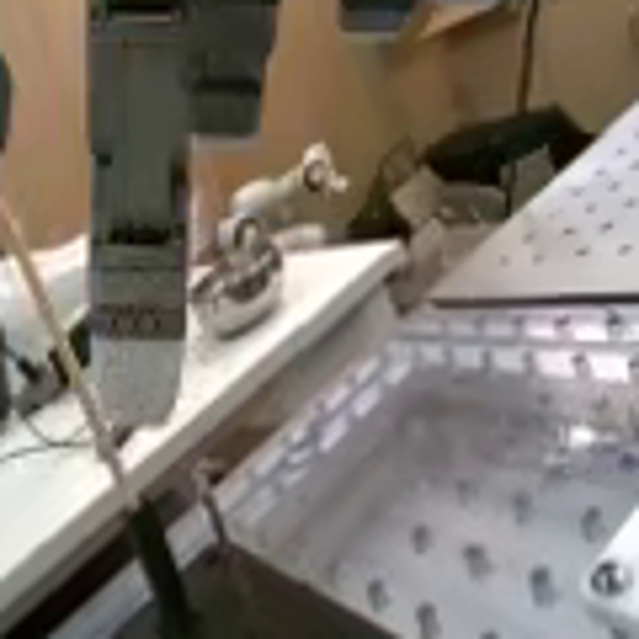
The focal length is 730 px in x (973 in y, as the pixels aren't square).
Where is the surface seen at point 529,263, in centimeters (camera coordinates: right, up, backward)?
(11.7, 2.4, -42.9)

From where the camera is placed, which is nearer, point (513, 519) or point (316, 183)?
point (513, 519)

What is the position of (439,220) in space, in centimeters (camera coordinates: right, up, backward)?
(42.7, 27.2, -272.8)

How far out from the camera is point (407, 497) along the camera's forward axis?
0.297 metres

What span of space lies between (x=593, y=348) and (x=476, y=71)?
2934 mm

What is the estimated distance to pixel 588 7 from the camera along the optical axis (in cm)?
269.2

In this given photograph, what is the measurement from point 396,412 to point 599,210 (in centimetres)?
17.6

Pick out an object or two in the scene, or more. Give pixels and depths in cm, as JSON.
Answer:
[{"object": "slim dark rod", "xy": [157, 567], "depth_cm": 26.6}]

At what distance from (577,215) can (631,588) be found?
0.283 metres

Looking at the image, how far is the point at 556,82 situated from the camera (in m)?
2.868

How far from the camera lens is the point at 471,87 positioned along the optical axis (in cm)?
314.4

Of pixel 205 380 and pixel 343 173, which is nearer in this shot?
pixel 205 380

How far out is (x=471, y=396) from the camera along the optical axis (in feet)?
1.112

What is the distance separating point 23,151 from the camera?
233.8 cm

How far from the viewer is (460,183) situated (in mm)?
2644

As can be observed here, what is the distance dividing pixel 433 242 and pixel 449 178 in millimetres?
266

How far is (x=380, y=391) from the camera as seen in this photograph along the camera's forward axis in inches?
15.09

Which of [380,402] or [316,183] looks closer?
[380,402]
